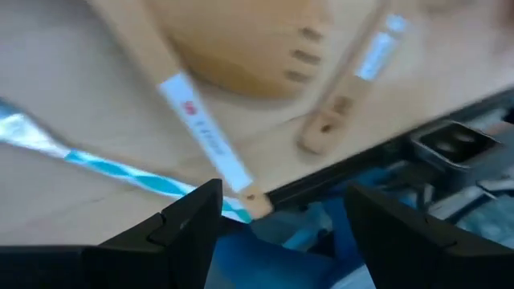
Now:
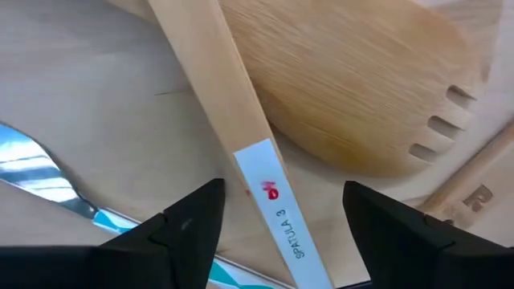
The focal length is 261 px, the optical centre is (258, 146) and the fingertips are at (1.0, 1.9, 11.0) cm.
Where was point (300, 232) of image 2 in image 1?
[218, 136]
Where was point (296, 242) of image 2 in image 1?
[215, 144]
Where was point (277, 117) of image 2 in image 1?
[191, 61]
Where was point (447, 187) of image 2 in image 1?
[321, 104]
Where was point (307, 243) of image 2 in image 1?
[224, 144]
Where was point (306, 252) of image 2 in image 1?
[224, 150]
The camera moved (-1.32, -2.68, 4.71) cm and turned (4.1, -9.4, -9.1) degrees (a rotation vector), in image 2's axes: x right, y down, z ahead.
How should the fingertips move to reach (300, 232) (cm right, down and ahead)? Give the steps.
Same point in image 1: (218, 136)
Lens distortion: small
Without the rotation = (218, 136) rotated by (-4.1, 9.4, 9.1) degrees = (262, 152)
Shift in y = 152 - 232 = -80 px
Pixels from centre = 152 - 146 = 6 px
Depth = (focal length * move down - pixels from centre * move ahead) / shift = (261 * (-2.68) - 6 * 4.71) / (-80) = (-699.48 - 28.26) / (-80) = -727.74 / (-80) = 9.1 cm
Right of the camera = (x - centre x) * depth / focal length = (300 - 258) * 9.1 / 261 = 1.5 cm
Down from the camera = (y - centre y) * depth / focal length = (232 - 146) * 9.1 / 261 = 3.0 cm
From the fingertips = (right, down, depth) - fingertips = (1.5, 3.0, 9.1) - (1.0, 1.9, 11.0) = (0.5, 1.1, -1.9) cm
Is that point where the fingertips would close? yes
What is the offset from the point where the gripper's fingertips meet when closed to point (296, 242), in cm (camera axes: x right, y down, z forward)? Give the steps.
Same point in image 1: (215, 144)
Lens distortion: small
Without the rotation = (215, 144) rotated by (-4.1, 9.4, 9.1) degrees = (257, 159)
Shift in y = 159 - 242 = -83 px
Pixels from centre = 159 - 146 = 13 px
Depth = (focal length * move down - pixels from centre * move ahead) / shift = (261 * (-2.68) - 13 * 4.71) / (-83) = (-699.48 - 61.23) / (-83) = -760.71 / (-83) = 9.2 cm
Right of the camera = (x - centre x) * depth / focal length = (296 - 258) * 9.2 / 261 = 1.3 cm
Down from the camera = (y - centre y) * depth / focal length = (242 - 146) * 9.2 / 261 = 3.4 cm
From the fingertips = (right, down, depth) - fingertips = (1.3, 3.4, 9.2) - (1.0, 1.9, 11.0) = (0.3, 1.5, -1.8) cm
Is that point where the fingertips would close? yes
